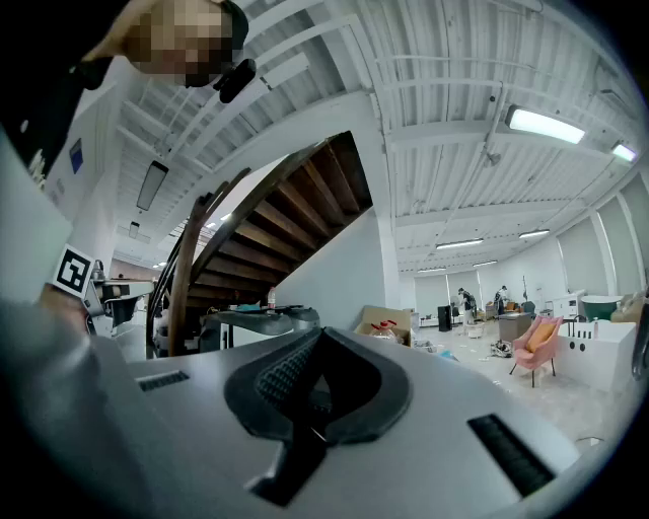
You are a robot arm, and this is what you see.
Q1. Give the pixel coordinates of the curved wooden staircase.
A1. 294,208

